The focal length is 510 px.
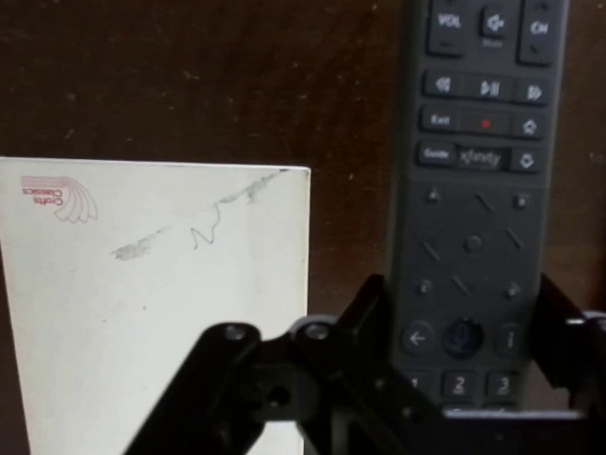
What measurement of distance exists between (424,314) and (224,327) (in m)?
0.05

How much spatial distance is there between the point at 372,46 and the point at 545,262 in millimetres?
137

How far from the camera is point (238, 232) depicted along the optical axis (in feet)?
0.76

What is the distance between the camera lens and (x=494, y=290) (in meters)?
0.14

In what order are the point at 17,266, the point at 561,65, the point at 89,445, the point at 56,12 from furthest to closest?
1. the point at 89,445
2. the point at 17,266
3. the point at 56,12
4. the point at 561,65

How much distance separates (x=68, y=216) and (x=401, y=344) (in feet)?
0.52

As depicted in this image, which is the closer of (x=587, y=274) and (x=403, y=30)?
(x=403, y=30)

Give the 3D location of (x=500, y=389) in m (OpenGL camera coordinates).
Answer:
(0.057, -0.047, -0.141)

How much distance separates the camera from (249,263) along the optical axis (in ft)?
0.77

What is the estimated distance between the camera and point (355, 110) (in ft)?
0.73

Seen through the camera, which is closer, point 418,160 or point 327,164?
point 418,160

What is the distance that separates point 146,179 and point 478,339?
0.497ft

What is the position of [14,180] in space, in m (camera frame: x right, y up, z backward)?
(-0.117, 0.019, -0.220)

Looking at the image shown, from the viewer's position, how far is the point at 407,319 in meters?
0.14

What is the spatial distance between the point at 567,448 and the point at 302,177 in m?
0.16

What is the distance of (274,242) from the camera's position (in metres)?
0.23

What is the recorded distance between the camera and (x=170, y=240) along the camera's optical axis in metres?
0.23

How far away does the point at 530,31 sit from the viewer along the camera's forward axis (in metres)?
0.13

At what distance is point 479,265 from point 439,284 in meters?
0.01

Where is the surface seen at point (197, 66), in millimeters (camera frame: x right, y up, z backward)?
(-42, 65, -214)

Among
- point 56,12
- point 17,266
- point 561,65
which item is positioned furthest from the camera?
point 17,266

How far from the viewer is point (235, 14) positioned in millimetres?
210

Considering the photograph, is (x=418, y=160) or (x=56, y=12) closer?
(x=418, y=160)
